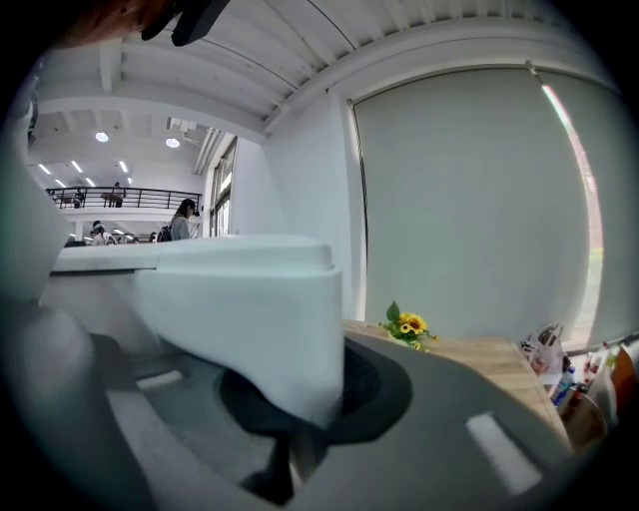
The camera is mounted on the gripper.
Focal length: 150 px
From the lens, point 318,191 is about 114.0 centimeters away.
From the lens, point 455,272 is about 71.6 centimeters away.
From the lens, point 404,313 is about 52.0 centimeters away.
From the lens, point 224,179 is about 407.2 centimeters away.
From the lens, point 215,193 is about 474.1 centimeters away.
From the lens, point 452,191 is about 69.8 centimeters away.
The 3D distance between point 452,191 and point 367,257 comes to 72.1 centimeters.
